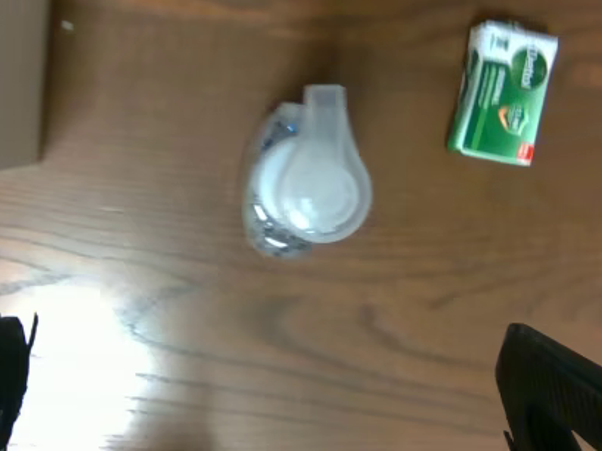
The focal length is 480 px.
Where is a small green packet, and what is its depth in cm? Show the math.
Pixel: (511, 53)
Opposite edges: (489, 158), (516, 27)
Size in the image = √((516 - 489)² + (158 - 27)²) = 134 px
Physical size ≈ 8.8 cm
Depth = focal length · physical size / size in the image = 480 · 8.8 / 134 = 31.5 cm
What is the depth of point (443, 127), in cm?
34.3
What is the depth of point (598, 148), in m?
0.356
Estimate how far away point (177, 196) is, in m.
0.331
